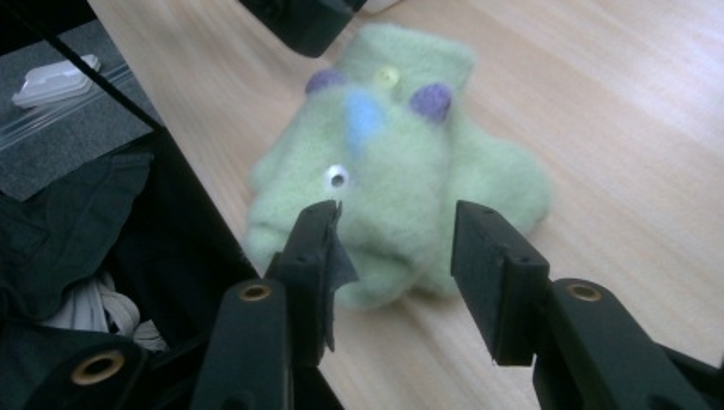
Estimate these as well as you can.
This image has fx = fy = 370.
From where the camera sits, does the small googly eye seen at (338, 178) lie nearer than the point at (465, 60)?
yep

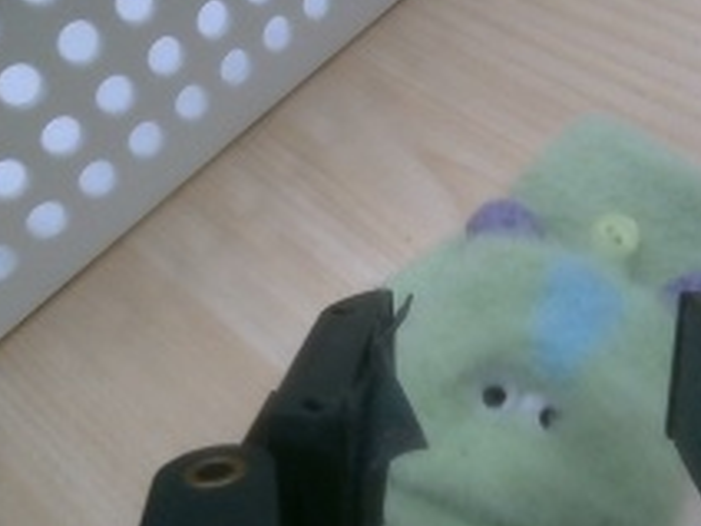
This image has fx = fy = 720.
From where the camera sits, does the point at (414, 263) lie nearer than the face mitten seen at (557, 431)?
nope

